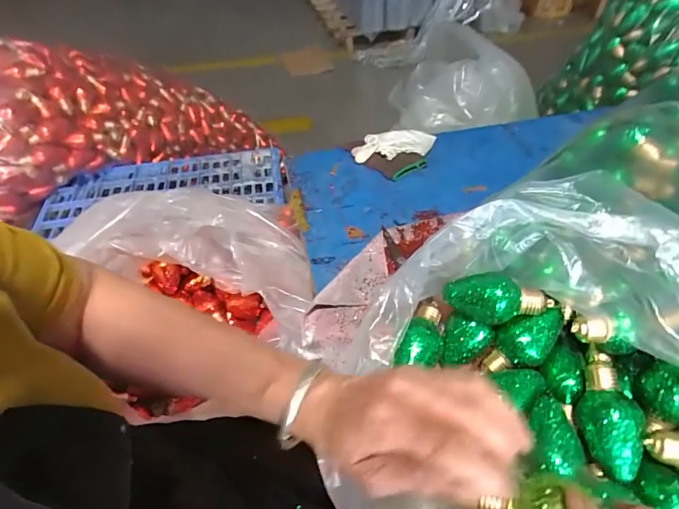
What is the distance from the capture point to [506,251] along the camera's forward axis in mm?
422

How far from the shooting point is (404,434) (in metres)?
0.210

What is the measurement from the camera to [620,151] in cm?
51.0

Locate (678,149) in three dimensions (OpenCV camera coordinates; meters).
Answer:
(0.450, -0.140, 0.537)

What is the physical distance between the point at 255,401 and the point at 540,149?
69.5 centimetres

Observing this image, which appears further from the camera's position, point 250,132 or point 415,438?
point 250,132

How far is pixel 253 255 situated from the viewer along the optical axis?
0.688 metres

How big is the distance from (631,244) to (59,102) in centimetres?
122.6

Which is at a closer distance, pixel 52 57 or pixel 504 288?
pixel 504 288

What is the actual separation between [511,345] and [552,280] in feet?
0.255

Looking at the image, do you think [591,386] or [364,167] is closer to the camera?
[591,386]

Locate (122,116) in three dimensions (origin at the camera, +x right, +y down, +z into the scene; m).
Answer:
(-0.593, -0.379, 1.171)

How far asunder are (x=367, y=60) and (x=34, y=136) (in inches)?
83.51

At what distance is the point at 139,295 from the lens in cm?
31.7

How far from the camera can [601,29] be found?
3.565ft

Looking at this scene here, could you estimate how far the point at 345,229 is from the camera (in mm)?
610

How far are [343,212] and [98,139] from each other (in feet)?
2.678

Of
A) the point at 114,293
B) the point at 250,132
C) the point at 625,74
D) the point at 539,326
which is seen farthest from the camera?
the point at 250,132

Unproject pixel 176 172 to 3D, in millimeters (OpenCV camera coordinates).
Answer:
(-449, -226, 1174)

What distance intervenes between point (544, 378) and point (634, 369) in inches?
3.33

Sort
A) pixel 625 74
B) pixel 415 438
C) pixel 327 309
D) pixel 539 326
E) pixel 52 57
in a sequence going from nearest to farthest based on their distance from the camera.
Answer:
pixel 415 438
pixel 539 326
pixel 327 309
pixel 625 74
pixel 52 57

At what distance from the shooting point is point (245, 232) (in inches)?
27.48

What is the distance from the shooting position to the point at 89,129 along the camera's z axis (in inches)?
43.18
